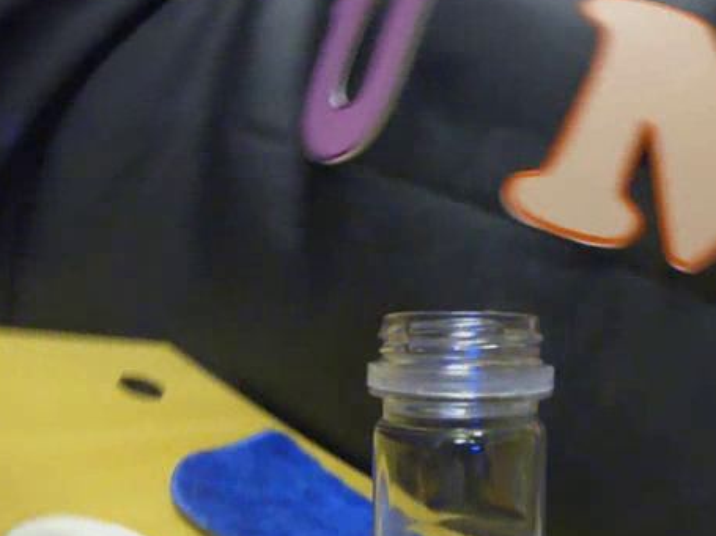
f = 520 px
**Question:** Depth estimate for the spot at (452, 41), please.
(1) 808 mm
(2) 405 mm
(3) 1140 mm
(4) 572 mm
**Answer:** (4) 572 mm

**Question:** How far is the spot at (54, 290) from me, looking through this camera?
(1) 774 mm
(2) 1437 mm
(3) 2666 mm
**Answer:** (1) 774 mm

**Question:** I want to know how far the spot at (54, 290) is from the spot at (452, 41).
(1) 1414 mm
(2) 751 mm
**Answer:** (2) 751 mm

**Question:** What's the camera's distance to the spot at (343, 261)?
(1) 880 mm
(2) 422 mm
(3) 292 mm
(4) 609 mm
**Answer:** (4) 609 mm

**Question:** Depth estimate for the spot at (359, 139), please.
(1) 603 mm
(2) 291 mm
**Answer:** (1) 603 mm

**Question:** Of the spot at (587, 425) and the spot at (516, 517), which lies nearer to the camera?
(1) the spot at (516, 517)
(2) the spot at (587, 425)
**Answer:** (1) the spot at (516, 517)

